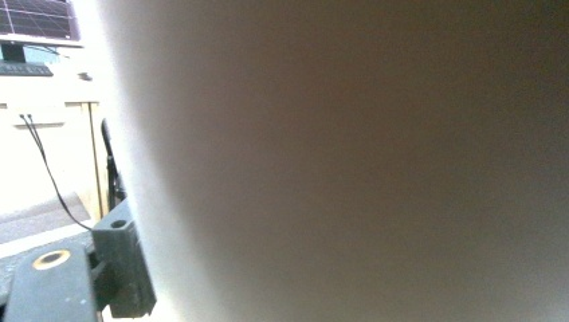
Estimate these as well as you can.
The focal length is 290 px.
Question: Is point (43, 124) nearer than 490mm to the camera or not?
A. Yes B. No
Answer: B. No

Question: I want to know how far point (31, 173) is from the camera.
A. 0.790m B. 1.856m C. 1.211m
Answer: C. 1.211m

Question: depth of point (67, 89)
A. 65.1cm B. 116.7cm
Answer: B. 116.7cm

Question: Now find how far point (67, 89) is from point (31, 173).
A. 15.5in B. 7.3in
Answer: A. 15.5in

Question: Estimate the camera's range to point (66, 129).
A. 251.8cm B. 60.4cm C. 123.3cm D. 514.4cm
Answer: C. 123.3cm

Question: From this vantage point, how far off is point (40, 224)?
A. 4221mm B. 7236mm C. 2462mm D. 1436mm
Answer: D. 1436mm

